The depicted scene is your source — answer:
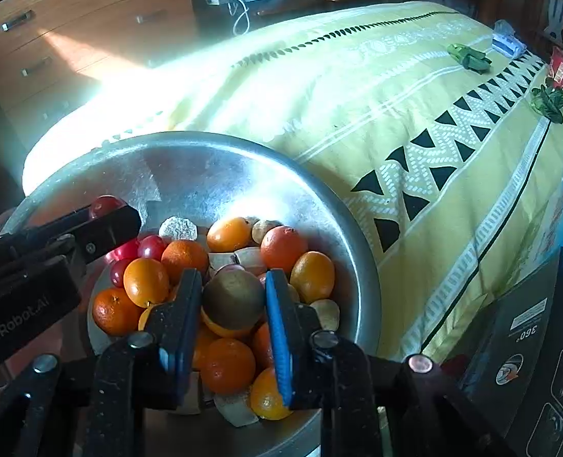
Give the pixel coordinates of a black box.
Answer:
(541, 356)

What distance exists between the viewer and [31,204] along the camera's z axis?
0.643 feet

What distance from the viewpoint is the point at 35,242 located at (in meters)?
0.127

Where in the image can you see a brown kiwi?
(234, 300)

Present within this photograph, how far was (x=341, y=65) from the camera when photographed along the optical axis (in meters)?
0.499

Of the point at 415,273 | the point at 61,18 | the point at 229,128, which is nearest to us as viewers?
the point at 415,273

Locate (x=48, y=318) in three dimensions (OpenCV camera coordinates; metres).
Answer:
(-0.072, 0.031, 0.077)

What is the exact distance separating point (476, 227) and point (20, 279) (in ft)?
1.266

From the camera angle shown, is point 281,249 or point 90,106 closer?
point 281,249

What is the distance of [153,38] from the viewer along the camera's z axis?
888mm

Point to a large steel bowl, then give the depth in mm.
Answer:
(213, 167), 283 mm

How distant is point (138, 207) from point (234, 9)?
112.1 cm

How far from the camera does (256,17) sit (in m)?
1.059

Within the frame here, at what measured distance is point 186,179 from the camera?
28.6cm

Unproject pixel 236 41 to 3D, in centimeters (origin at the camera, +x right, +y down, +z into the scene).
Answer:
(-7.7, -37.1, 54.1)

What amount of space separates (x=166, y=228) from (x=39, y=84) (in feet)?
3.026

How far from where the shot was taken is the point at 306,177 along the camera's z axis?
0.266 m

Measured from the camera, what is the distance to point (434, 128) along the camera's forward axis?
1.349 feet

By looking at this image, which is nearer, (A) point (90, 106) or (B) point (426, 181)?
(B) point (426, 181)

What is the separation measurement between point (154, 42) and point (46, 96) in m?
0.428
